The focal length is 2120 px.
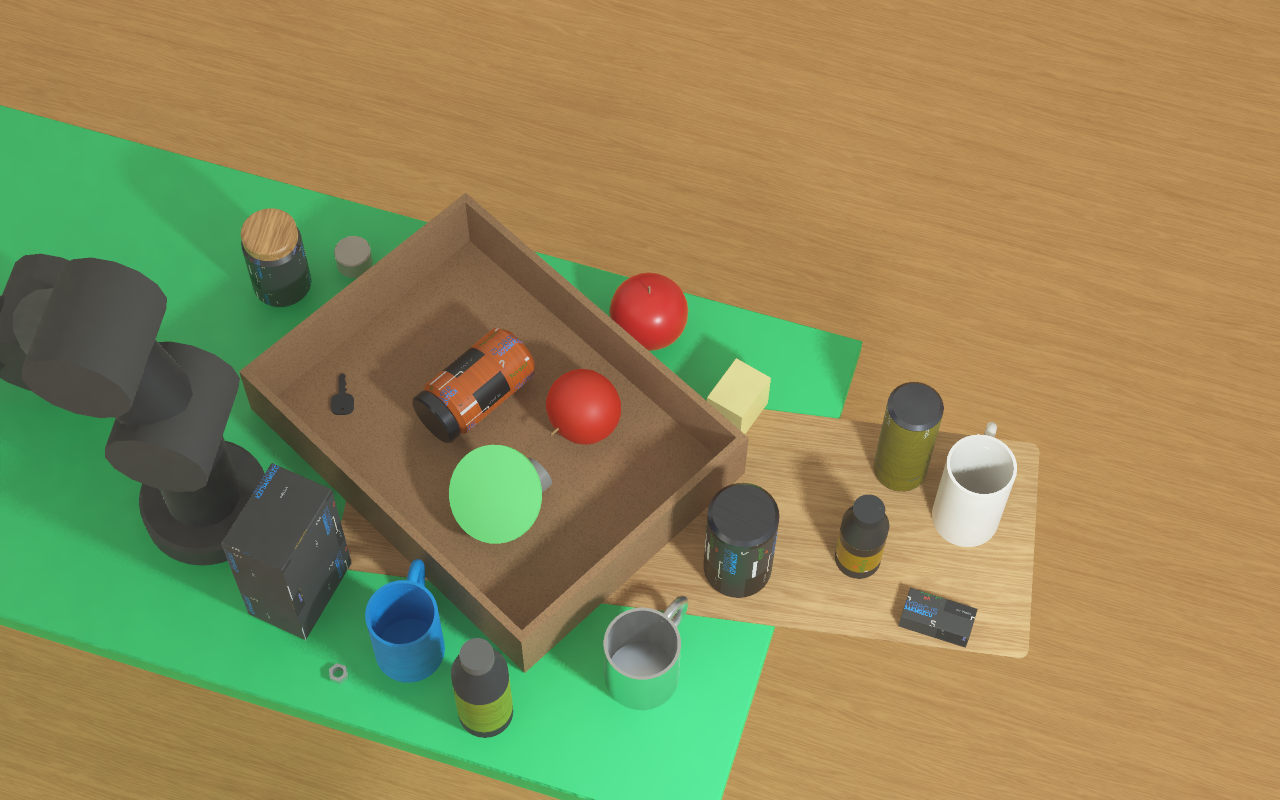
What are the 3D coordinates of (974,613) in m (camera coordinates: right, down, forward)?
(0.316, 0.201, 1.998)

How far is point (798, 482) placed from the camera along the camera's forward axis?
209.2 cm

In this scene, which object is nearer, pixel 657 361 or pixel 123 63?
pixel 657 361

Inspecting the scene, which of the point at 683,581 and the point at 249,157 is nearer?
the point at 683,581

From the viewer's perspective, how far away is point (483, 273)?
7.231ft

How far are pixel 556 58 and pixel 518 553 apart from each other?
158.6cm

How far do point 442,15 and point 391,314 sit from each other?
1.442 meters

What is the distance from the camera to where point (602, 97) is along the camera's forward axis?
3430 millimetres

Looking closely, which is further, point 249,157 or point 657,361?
point 249,157

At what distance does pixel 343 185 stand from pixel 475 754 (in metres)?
1.572

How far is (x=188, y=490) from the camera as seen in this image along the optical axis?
191.7cm

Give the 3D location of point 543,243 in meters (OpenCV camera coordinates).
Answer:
(-0.150, -0.243, 3.293)

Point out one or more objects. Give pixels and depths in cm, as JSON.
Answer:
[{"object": "block", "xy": [741, 395], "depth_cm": 208.0}, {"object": "nut", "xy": [334, 670], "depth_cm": 199.0}]

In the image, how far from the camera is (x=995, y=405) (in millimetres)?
3158

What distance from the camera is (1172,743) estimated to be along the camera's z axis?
290.3 cm

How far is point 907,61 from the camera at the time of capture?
347.0cm

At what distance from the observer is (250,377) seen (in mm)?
2059

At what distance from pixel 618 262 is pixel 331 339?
1180 mm
